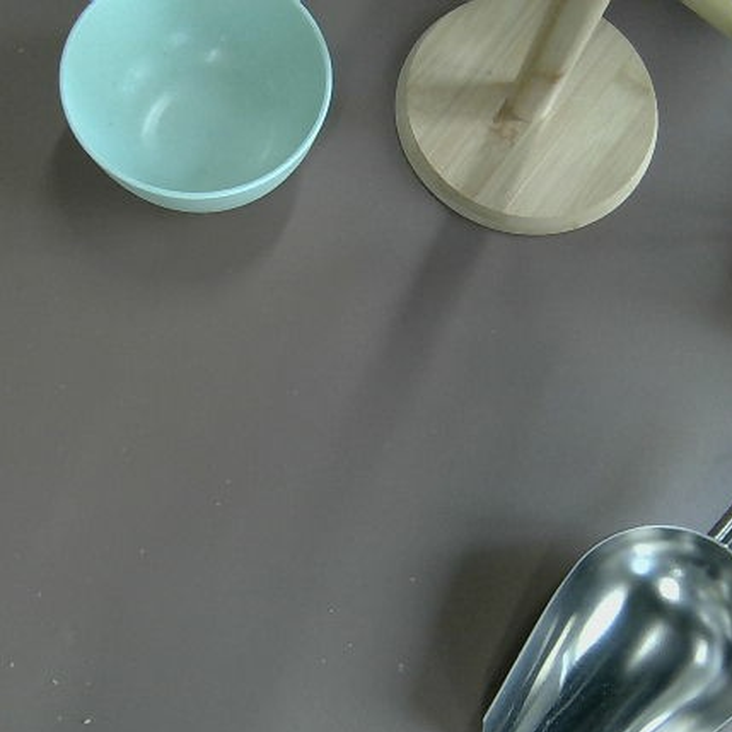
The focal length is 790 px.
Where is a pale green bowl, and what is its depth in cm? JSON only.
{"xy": [195, 98], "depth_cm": 43.7}
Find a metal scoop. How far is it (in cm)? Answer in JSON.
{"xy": [649, 647], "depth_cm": 37.4}
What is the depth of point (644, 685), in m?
0.368
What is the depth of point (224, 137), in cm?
43.5
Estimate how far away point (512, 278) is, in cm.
43.5
